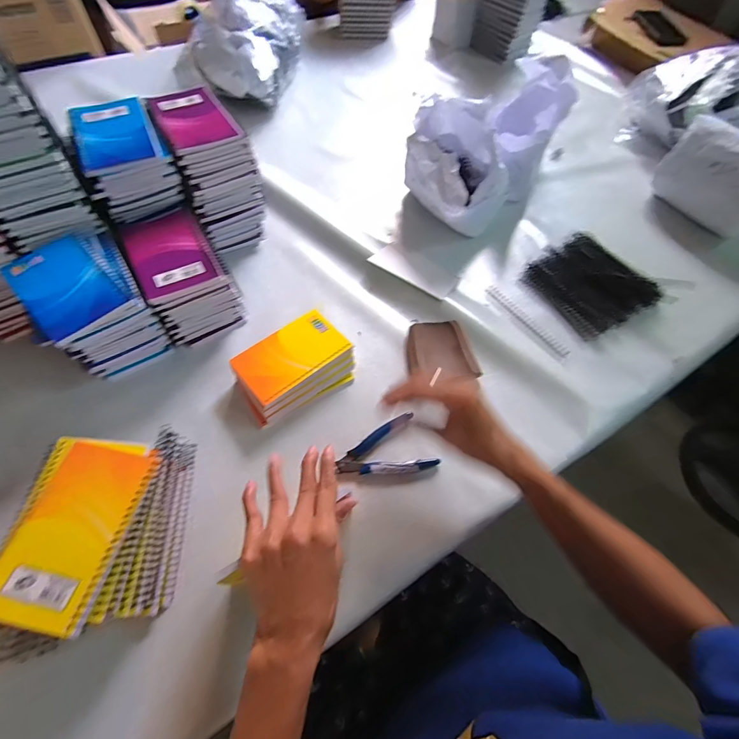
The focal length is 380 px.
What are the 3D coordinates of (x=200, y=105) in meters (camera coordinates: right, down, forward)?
(-0.223, -0.350, 0.501)

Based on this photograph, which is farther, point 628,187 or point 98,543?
point 628,187

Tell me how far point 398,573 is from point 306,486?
13.7 cm

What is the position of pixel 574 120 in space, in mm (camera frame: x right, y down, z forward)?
(530, -644, 978)

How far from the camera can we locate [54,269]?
41.0cm

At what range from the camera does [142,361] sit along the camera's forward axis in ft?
1.622

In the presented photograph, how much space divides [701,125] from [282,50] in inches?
33.01

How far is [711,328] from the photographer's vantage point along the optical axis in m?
0.562

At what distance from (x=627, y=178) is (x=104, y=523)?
3.202 ft

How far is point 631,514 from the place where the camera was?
1.244m

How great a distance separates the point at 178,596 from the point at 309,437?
0.198 m

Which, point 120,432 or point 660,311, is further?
point 660,311

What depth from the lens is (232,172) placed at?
19.74 inches

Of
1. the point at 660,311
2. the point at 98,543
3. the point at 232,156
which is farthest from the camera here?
the point at 660,311

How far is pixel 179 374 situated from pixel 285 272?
219mm

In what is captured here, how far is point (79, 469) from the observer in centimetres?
32.3

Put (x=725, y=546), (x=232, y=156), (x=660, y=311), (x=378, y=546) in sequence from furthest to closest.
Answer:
(x=725, y=546) > (x=660, y=311) > (x=232, y=156) > (x=378, y=546)

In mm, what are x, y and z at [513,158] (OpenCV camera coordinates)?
(241, -352, 632)

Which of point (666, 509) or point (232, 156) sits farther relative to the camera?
point (666, 509)

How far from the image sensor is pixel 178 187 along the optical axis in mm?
484

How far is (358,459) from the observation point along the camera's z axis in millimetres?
431

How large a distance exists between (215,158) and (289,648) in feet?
1.734

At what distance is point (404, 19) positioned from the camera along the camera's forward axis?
3.770 ft
